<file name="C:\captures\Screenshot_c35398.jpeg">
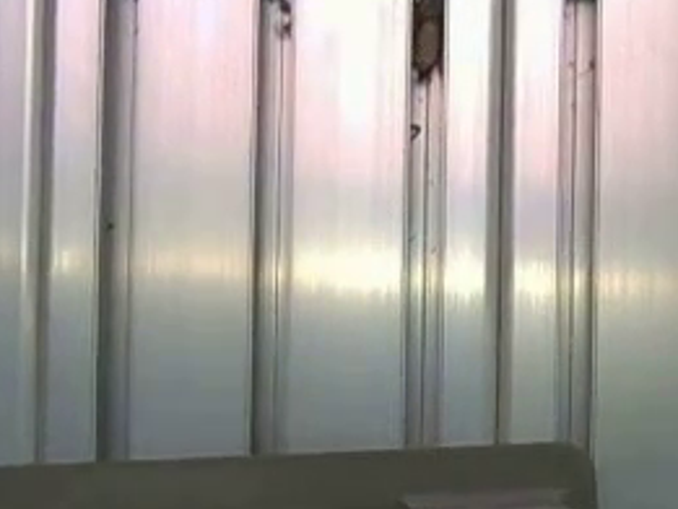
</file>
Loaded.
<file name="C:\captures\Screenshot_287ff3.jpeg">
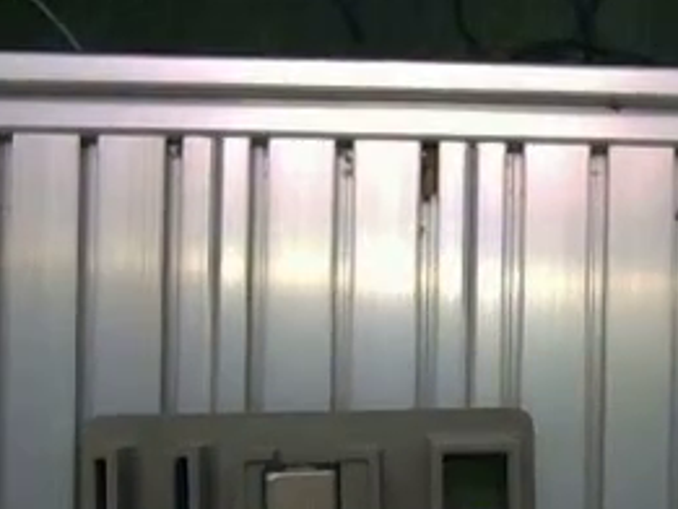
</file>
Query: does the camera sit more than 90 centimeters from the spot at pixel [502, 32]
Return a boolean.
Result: true
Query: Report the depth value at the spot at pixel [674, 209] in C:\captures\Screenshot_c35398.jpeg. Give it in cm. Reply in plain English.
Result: Close to 26.8 centimeters.
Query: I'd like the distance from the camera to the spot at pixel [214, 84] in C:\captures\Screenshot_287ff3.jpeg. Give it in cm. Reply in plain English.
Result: Depth: 51.3 centimeters.
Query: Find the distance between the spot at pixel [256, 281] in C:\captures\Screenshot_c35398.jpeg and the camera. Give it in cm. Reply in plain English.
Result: Approximately 27.8 centimeters.
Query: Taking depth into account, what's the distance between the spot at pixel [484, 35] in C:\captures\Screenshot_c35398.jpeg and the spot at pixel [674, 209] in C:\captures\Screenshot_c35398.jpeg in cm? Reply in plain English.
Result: Somewhere around 6.8 centimeters.
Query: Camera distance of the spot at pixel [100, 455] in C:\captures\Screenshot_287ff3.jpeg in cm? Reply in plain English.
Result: Close to 46.5 centimeters.
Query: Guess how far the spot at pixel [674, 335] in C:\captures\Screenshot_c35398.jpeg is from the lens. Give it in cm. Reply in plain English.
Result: Its depth is about 26.2 centimeters.
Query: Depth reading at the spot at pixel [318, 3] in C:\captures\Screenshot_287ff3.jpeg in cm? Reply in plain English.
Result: Around 138.1 centimeters.
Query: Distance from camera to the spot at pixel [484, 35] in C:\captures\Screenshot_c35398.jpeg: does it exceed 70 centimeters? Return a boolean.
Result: false
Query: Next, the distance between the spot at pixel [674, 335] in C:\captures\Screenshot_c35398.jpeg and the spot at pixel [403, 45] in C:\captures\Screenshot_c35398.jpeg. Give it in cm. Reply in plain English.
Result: 10.4 centimeters
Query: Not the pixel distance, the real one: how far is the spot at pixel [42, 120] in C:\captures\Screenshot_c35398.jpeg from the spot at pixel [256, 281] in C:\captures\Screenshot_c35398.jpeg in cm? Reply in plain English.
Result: Close to 7.0 centimeters.
